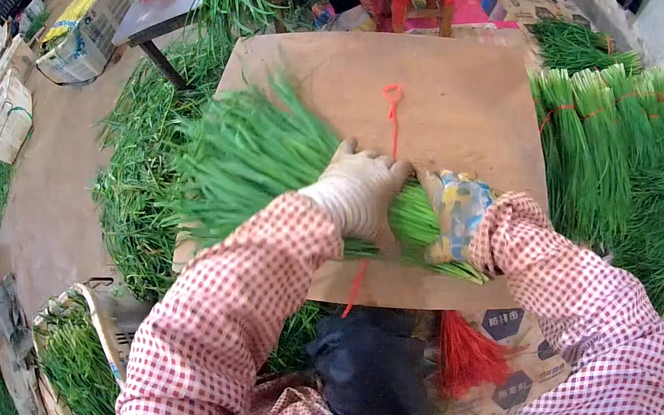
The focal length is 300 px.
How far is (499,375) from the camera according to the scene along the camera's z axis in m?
0.644

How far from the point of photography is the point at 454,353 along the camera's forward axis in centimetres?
67.0

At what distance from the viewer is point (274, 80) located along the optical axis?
0.502 m

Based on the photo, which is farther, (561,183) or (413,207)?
(561,183)

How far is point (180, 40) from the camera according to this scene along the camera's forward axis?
1145 mm

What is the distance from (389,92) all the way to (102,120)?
4.762 ft

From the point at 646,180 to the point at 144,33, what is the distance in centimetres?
169.2

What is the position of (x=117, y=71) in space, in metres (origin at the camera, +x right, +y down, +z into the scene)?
(-1.200, -0.695, 1.207)

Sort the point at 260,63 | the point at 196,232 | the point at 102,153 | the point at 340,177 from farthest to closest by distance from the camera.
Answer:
1. the point at 102,153
2. the point at 260,63
3. the point at 196,232
4. the point at 340,177

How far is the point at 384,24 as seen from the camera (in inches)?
37.35

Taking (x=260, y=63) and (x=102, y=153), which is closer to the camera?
(x=260, y=63)

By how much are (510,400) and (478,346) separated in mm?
248

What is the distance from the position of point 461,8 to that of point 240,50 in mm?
986

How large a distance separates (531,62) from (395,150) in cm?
94.6

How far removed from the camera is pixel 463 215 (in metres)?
0.302

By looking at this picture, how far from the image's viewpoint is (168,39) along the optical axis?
1.116 m

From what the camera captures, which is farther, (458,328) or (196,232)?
(458,328)

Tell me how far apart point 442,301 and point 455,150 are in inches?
8.93

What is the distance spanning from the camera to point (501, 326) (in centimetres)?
68.8

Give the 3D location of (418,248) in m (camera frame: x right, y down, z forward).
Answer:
(0.103, 0.050, 0.350)

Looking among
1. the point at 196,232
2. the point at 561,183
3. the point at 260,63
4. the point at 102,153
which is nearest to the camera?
the point at 196,232

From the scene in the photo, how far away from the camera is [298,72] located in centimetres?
49.8

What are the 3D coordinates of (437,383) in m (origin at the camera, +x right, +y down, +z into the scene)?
(0.269, 0.490, 0.683)
